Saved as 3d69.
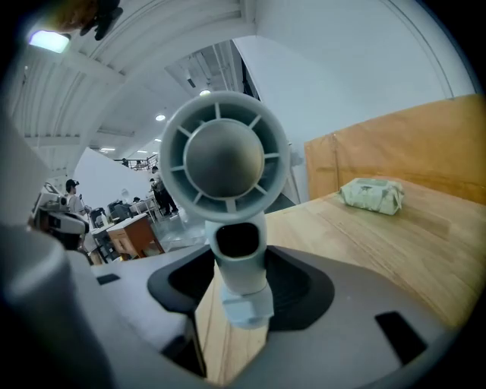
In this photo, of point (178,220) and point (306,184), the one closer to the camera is point (306,184).
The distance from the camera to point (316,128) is 805 mm.
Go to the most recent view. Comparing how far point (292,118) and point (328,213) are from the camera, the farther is point (292,118).
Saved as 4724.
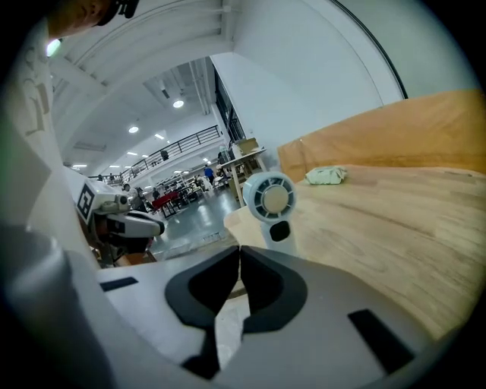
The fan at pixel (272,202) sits 124 mm from the camera.
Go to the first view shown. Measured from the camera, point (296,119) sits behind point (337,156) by 450 mm.
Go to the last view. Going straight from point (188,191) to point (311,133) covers 4593 mm.
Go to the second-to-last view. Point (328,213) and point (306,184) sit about 947 mm from each other.
